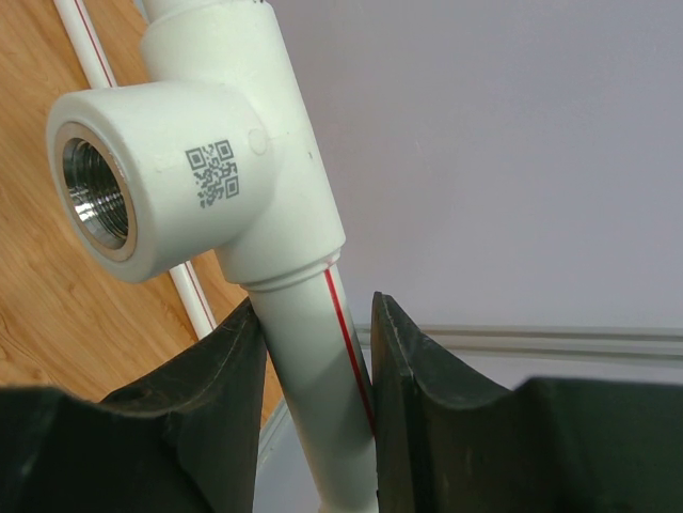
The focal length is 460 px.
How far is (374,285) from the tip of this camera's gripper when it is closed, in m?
0.540

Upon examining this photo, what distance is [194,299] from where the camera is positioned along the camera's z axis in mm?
509

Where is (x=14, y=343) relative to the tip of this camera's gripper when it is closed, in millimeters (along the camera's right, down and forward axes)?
(-273, 59, 235)

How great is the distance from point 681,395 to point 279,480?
2.098 feet

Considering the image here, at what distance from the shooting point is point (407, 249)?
61.2 cm

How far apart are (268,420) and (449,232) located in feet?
1.123

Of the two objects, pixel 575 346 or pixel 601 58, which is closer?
pixel 601 58

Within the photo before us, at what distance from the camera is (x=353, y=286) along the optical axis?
0.703 metres

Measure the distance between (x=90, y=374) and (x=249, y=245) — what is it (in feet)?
1.352

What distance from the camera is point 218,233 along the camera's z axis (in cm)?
9.8

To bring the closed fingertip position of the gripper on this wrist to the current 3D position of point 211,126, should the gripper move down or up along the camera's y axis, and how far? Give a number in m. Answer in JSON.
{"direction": "up", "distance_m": 0.043}

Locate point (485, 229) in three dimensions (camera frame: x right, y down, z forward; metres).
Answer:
(0.166, -0.032, 0.540)

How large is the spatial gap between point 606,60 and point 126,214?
42.3cm

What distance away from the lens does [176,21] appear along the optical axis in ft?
0.313

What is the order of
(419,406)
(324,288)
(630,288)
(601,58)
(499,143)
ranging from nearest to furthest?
(419,406) → (324,288) → (601,58) → (499,143) → (630,288)

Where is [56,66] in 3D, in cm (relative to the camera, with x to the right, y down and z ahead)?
(-27.9, -18.5, 42.8)

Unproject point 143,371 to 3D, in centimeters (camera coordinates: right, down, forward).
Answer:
(-21.2, 12.3, 47.7)

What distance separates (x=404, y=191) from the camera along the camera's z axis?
0.556 meters

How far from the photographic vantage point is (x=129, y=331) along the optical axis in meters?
0.467

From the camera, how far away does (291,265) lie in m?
0.111

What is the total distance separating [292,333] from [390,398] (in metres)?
0.035

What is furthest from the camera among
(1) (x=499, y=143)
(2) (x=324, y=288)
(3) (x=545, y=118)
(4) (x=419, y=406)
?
(1) (x=499, y=143)

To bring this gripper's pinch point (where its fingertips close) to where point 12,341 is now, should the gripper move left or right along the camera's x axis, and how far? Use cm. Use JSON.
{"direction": "left", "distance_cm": 27.5}

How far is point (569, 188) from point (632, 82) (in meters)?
0.110

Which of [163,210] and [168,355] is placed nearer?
[163,210]

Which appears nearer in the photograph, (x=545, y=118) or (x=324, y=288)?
(x=324, y=288)

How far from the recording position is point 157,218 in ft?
0.272
